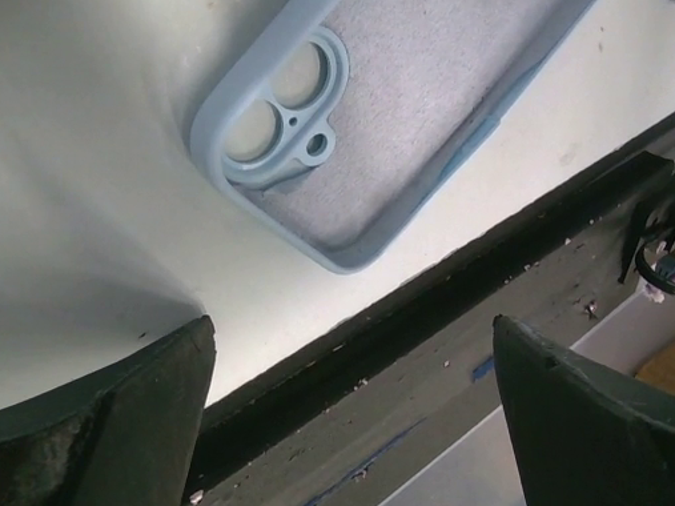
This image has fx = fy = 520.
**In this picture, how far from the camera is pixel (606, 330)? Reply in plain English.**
The camera is separated from pixel (606, 330) by 38.7 cm.

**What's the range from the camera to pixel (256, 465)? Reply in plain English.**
From the lens, pixel (256, 465) is about 20.5 cm away.

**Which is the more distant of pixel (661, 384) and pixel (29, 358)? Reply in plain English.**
Between pixel (661, 384) and pixel (29, 358), the more distant from the lens is pixel (661, 384).

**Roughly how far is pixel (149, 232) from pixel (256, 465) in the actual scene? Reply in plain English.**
The estimated distance from pixel (256, 465) to pixel (149, 232) is 12.1 cm.

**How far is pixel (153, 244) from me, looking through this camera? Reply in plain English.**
Relative to the camera, pixel (153, 244) sits at a depth of 12.5 cm.

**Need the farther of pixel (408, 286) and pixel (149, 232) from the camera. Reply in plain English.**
In terms of distance to the camera, between pixel (408, 286) and pixel (149, 232) the larger belongs to pixel (408, 286).

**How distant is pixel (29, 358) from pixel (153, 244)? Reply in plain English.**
The straight-line distance between pixel (153, 244) and pixel (29, 358) is 4.0 cm.

